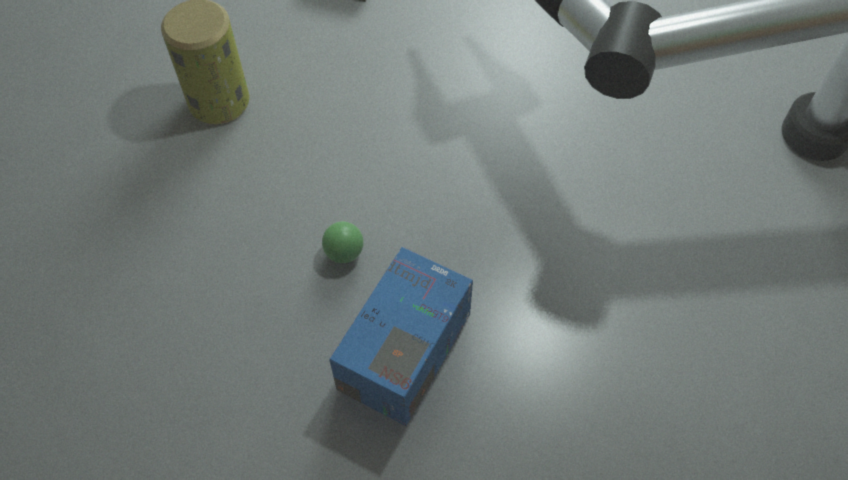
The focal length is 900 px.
Distance (the box at [402, 335], the ball at [342, 242]) ... 12.8 centimeters
estimated depth of the box at [402, 335] ... 75.6 centimeters
straight-line distance the can at [206, 60] to point [736, 351] ... 56.9 centimeters
point [170, 270] distance from viewpoint ... 86.9 centimeters
measured distance point [170, 270] to point [404, 427] ... 27.6 centimeters
the can at [206, 60] depth estimate ... 87.3 centimeters
